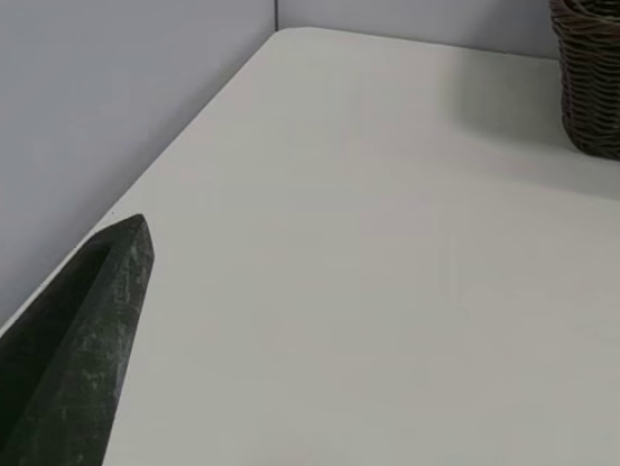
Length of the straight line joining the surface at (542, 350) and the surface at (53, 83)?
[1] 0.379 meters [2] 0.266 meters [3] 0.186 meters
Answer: 2
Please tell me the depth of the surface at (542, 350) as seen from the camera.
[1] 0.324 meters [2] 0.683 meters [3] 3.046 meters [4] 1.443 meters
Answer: 1
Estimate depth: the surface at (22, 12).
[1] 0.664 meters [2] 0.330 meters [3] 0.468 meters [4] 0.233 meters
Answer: 2
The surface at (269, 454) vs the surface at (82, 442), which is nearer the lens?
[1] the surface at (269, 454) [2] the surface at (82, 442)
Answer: 2
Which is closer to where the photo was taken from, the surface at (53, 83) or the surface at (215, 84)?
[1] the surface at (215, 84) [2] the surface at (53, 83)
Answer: 2
